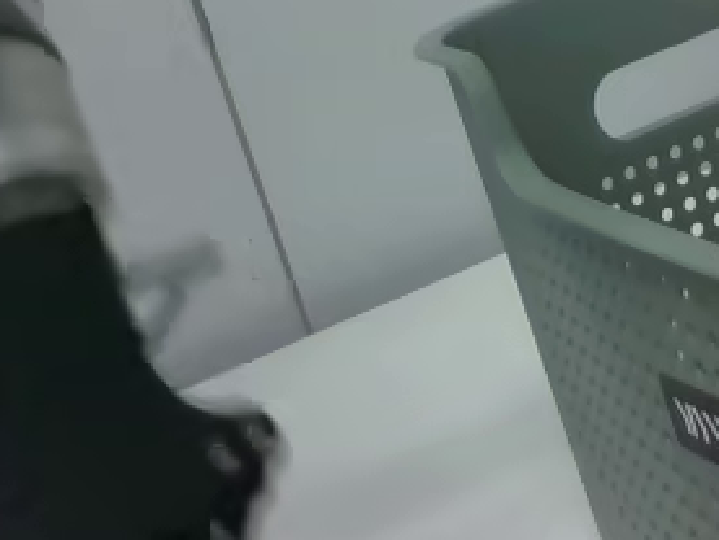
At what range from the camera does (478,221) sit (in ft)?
3.055

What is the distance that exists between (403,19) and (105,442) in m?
0.503

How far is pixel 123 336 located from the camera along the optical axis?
0.439m

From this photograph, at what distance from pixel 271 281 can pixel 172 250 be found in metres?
0.061

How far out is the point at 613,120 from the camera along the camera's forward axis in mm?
925

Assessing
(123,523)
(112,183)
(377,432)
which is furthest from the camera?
(112,183)

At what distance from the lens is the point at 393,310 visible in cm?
87.2

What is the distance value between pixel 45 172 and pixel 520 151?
138 mm

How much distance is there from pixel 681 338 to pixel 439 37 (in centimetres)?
15.7

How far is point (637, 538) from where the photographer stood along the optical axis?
1.661 ft

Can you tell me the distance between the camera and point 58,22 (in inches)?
32.58

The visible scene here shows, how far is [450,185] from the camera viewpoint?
3.021ft

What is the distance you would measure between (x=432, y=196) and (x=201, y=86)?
6.04 inches

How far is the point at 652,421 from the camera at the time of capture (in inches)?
17.62

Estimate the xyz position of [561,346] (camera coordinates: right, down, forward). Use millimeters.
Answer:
(64, 24, 501)

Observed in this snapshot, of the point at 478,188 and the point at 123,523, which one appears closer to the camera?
the point at 123,523

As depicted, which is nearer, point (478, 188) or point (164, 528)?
point (164, 528)

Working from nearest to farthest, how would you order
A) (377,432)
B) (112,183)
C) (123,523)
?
(123,523), (377,432), (112,183)

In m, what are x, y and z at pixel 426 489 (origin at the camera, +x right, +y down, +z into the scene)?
(0.028, 0.091, 0.661)

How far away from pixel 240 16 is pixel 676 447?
48.4 cm

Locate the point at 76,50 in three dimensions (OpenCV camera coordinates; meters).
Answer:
(-0.151, -0.117, 0.835)

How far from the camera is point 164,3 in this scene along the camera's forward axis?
2.765 feet

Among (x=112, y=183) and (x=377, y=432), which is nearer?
(x=377, y=432)
